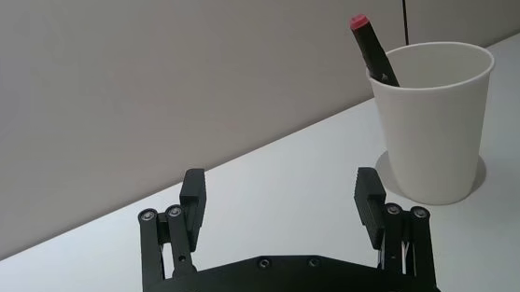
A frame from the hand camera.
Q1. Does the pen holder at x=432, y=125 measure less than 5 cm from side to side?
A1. Nope.

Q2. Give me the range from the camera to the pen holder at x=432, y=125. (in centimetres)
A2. 25

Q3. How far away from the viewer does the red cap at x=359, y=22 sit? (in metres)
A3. 0.25

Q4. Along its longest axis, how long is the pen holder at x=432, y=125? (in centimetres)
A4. 13

